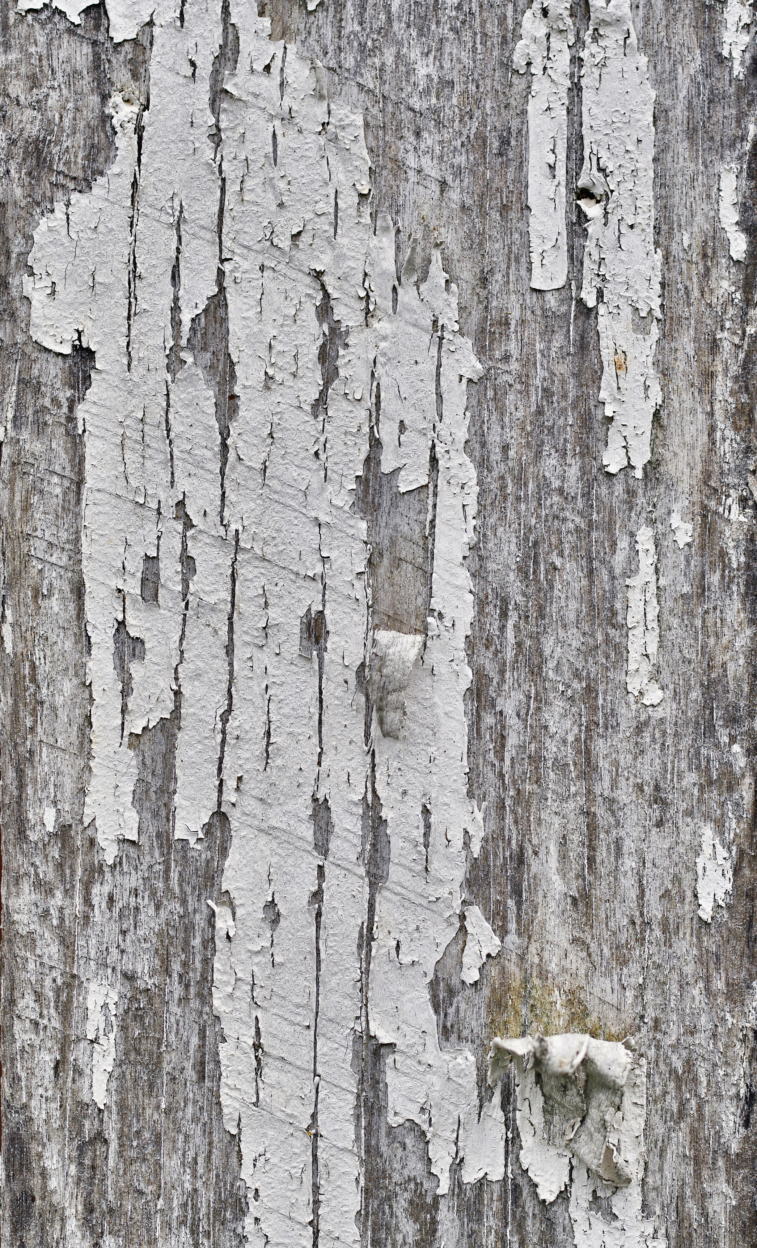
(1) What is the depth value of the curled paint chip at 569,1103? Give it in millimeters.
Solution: The depth is 148 millimeters.
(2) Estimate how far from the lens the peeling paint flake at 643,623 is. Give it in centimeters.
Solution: 15.3 centimeters.
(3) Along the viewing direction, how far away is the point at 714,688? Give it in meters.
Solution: That's 0.153 meters.
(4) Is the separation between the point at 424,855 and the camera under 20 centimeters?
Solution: yep
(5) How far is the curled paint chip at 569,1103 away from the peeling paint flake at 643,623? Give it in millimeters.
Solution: ~74 millimeters
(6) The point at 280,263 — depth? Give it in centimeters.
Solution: I'd say 15.0 centimeters.
